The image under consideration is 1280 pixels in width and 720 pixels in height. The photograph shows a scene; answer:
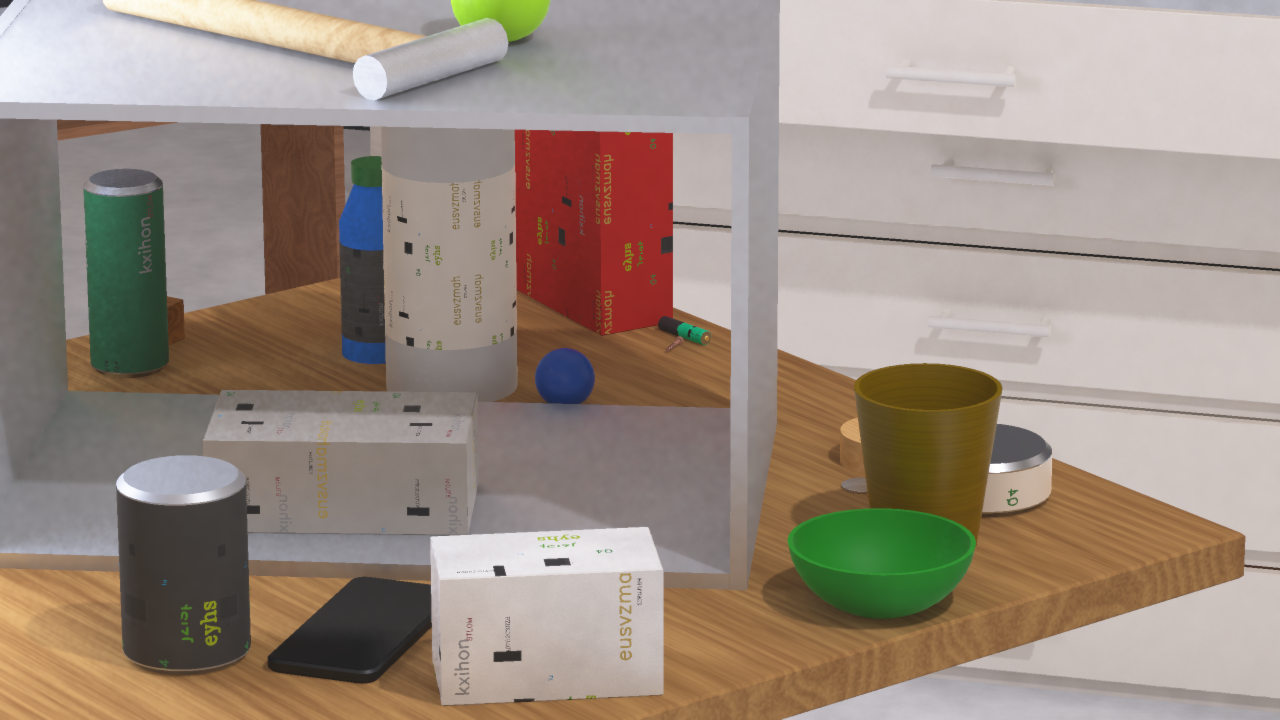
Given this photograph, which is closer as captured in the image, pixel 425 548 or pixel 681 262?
pixel 425 548

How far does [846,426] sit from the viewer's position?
315.0 centimetres

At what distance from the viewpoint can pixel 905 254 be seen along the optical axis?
14.427 feet

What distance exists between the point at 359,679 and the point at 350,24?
0.412 meters

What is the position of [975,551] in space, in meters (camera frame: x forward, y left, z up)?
(2.996, -0.205, -0.117)

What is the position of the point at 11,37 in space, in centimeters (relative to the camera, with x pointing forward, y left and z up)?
(301.6, 38.6, 19.8)

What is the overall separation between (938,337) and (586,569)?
1.692m

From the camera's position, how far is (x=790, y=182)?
4.405 metres

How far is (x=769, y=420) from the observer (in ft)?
10.272

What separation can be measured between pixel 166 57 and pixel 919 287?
5.036ft

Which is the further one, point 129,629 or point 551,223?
point 551,223

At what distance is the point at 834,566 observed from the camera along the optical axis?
2937 millimetres

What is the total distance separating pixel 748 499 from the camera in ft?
9.608

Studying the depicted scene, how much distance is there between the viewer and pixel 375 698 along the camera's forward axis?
2778mm

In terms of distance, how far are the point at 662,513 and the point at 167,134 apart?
3.308 metres

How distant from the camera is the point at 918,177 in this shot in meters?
4.371

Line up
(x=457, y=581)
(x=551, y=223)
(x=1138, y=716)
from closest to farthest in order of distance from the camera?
(x=457, y=581), (x=551, y=223), (x=1138, y=716)
